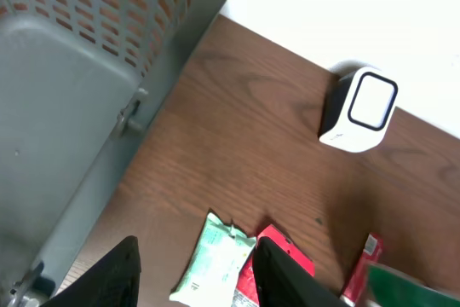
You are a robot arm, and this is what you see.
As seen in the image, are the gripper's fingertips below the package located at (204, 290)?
No.
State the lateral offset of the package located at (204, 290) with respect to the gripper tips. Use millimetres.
Just about 14 millimeters right.
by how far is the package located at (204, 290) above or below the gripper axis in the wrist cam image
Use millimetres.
264 millimeters down in the tool frame.
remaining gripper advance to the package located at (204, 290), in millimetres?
188 millimeters from the fingertips.
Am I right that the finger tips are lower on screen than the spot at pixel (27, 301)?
No.
